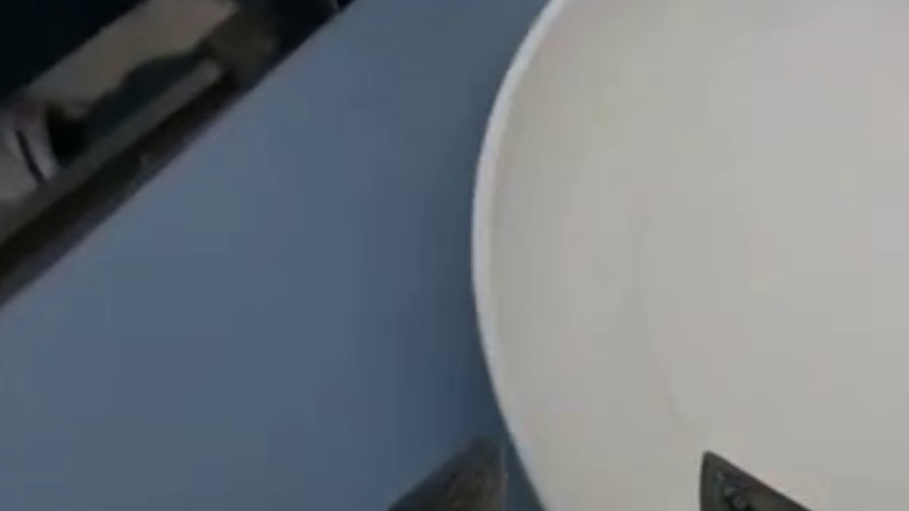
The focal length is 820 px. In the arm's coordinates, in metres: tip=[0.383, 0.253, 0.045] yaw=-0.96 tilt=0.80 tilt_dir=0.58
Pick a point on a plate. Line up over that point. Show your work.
Plate: pixel (897, 185)
Where the gripper would land: (576, 501)
Error right in the picture: about 0.070 m
Error up in the picture: about 0.071 m
Picture right, in the arm's axes = (cos(yaw), sin(yaw)) = (cos(-0.96), sin(-0.96)) = (0.574, -0.819)
Picture up, in the arm's axes = (-sin(yaw), cos(yaw)) = (0.819, 0.574)
Move = error right * picture right + error up * picture up = 0.070 * (0.574, -0.819) + 0.071 * (0.819, 0.574) = (0.098, -0.017) m
New position = tip + move = (0.383, 0.253) + (0.098, -0.017) = (0.481, 0.236) m
Length of the move = sqrt(0.098^2 + (-0.017)^2) = 0.099 m
Lined up before moving (within 0.02 m)? 0.099 >= 0.02, so no
